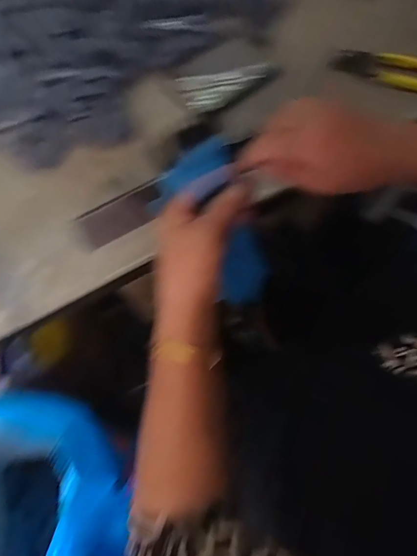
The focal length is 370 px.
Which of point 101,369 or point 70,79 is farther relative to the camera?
point 101,369

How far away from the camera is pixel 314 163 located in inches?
11.40

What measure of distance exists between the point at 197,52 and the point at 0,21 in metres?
0.255

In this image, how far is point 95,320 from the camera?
42.21 inches

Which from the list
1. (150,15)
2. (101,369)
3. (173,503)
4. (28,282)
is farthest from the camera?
(101,369)

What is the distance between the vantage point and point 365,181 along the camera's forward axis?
29.1 cm

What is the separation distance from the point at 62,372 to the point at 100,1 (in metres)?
0.870

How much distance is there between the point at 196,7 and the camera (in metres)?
0.510

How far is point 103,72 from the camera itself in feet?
1.540

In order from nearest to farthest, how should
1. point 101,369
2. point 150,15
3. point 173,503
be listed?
point 173,503, point 150,15, point 101,369

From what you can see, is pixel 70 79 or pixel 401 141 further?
pixel 70 79

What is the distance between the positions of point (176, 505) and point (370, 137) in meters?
0.311

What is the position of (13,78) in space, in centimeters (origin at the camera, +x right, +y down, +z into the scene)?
(-24.3, -25.3, 47.4)

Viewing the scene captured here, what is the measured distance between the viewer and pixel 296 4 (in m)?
0.502

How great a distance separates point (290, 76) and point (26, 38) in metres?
0.339

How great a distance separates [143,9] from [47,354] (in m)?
0.852

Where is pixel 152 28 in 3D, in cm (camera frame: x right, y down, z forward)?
(-7.4, -33.8, 49.0)

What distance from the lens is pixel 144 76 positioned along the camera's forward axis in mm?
479

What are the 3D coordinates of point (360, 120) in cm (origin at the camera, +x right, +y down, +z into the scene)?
(12.8, -13.3, 29.3)

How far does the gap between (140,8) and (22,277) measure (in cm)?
39.2

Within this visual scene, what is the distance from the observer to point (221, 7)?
51.2cm

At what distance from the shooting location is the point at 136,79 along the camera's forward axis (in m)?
0.475

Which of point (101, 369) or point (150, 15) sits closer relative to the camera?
point (150, 15)
